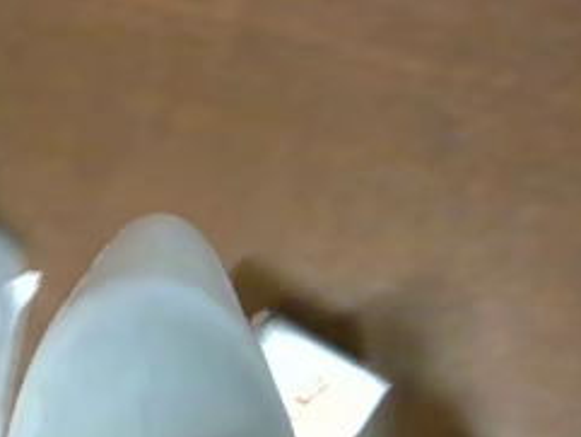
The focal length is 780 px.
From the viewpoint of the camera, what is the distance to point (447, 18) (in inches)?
12.64

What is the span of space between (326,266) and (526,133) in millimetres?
92

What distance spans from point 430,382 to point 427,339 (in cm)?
1.8

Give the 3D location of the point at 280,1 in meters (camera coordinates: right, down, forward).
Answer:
(-0.005, -0.083, 0.309)

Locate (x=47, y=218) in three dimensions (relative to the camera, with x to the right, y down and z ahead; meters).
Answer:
(-0.096, 0.000, 0.300)

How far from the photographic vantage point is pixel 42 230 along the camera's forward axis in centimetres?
30.1

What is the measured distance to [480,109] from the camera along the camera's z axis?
327 mm

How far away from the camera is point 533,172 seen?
33.4cm

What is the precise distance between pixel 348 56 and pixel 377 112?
0.024 meters

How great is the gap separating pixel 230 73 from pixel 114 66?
45mm

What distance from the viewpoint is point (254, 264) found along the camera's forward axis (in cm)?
31.7

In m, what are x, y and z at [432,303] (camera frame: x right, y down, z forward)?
(0.055, 0.034, 0.332)

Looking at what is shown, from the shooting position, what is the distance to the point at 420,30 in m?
0.320

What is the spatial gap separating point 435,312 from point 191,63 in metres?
0.139

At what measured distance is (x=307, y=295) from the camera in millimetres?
323

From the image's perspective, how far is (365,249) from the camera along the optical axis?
0.325m

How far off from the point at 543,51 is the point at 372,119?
0.227ft

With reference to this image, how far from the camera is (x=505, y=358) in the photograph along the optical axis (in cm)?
34.0
